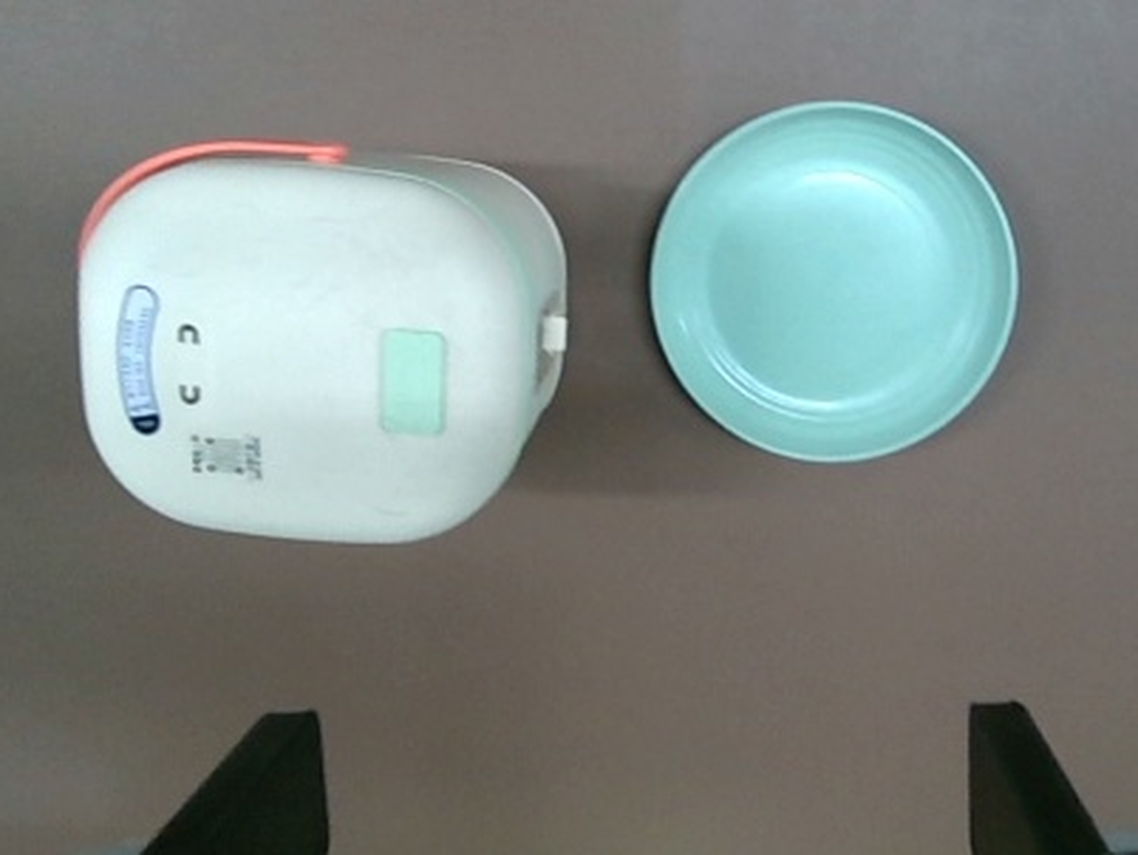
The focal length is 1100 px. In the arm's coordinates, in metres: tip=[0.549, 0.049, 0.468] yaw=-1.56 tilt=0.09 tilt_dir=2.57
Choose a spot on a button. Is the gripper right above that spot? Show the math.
Button: pixel (417, 383)
Where the gripper would land: (753, 244)
Gap right in the picture ≈ -0.133 m
Gap up in the picture ≈ -0.032 m
Picture right, in the arm's axes = (cos(yaw), sin(yaw)) = (cos(-1.56), sin(-1.56)) = (0.011, -1.000)
Picture up, in the arm's axes = (-sin(yaw), cos(yaw)) = (1.000, 0.011)
Move = gap right * picture right + gap up * picture up = -0.133 * (0.011, -1.000) + (-0.032) * (1.000, 0.011) = (-0.033, 0.133) m
Goal = tip + move = (0.549, 0.049) + (-0.033, 0.133) = (0.516, 0.182) m
Length of the move = sqrt((-0.033)^2 + 0.133^2) = 0.137 m
Lined up (within 0.02 m)? 0.137 >= 0.02, so no
